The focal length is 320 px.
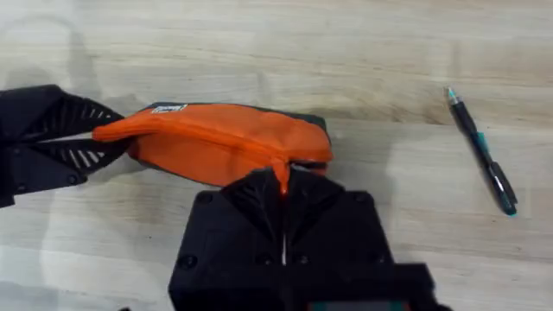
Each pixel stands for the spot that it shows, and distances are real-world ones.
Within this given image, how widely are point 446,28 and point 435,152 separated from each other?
5.27 inches

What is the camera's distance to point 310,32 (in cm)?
35.2

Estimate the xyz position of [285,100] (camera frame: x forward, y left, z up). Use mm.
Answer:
(355, -6, 56)

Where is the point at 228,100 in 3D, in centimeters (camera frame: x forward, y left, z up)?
(36.1, 5.9, 5.7)

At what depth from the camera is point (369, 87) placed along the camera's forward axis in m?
0.346

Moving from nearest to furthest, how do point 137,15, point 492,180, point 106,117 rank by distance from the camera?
point 106,117, point 492,180, point 137,15

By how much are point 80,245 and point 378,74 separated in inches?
15.79

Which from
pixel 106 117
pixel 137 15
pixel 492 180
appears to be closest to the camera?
pixel 106 117

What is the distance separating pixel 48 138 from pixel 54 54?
173 millimetres

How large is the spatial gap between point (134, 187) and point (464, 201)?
14.57 inches

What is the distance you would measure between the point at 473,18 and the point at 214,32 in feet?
0.926

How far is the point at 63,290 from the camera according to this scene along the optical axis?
15.01 inches

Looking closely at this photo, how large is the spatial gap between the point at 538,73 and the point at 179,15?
39.6 cm

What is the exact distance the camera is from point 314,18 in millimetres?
351

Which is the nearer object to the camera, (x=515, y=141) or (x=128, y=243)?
(x=515, y=141)

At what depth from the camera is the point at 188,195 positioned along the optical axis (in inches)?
14.42

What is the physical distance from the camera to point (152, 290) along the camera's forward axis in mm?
371

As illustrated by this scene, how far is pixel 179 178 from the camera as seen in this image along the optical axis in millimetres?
367

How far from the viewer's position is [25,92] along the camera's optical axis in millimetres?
259

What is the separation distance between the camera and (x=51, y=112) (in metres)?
0.266

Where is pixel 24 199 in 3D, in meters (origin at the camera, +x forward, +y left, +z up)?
(0.387, 0.313, -0.061)

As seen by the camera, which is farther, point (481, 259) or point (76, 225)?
point (76, 225)
